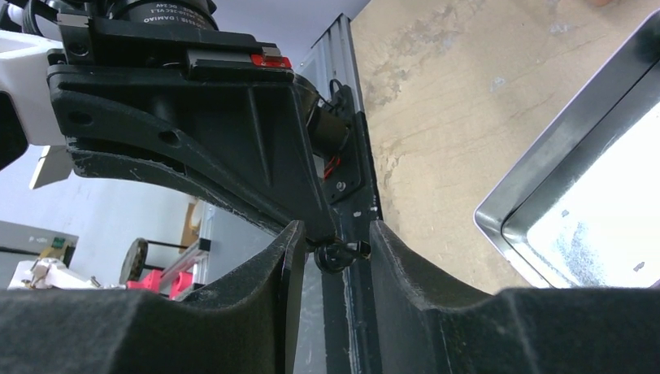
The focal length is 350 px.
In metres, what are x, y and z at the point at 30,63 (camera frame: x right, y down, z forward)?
(-0.120, -0.050, 0.144)

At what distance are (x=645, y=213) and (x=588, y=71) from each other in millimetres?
131

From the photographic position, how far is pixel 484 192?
0.333 metres

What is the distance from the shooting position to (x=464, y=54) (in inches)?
16.02

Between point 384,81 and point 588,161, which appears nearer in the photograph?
point 588,161

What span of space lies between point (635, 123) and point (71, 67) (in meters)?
0.343

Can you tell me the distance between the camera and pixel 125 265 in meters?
2.328

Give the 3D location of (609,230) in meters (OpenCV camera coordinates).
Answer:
(0.199, 0.031, 0.242)

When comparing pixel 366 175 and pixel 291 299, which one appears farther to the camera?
pixel 366 175

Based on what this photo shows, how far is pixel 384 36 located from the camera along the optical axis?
55.1cm

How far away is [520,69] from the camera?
1.125 ft

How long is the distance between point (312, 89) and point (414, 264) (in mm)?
396

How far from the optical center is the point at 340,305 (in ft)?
1.405

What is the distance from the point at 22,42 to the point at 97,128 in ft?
0.148

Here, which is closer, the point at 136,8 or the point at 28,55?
the point at 28,55

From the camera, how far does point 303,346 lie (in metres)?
0.458

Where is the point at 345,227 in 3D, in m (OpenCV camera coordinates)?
(0.020, 0.054, 0.470)

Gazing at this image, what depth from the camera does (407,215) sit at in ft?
1.311

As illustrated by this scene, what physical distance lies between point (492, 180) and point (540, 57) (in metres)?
0.127

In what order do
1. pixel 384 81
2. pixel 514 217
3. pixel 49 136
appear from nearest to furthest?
pixel 49 136, pixel 514 217, pixel 384 81

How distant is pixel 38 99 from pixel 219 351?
0.533 feet

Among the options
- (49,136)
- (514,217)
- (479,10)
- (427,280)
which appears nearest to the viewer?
(427,280)

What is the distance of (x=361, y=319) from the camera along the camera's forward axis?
1.306 feet
